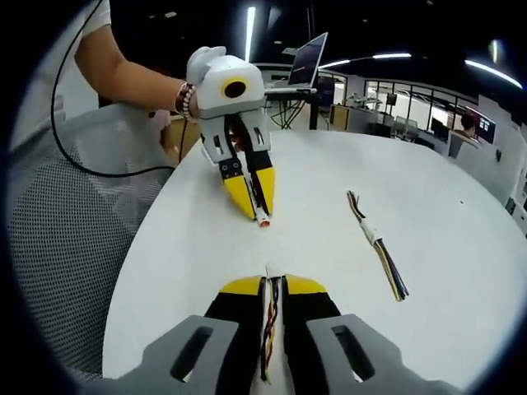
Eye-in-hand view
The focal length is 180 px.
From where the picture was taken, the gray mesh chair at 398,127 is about 3.99 m away.
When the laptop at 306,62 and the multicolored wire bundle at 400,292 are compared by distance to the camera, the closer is the multicolored wire bundle.
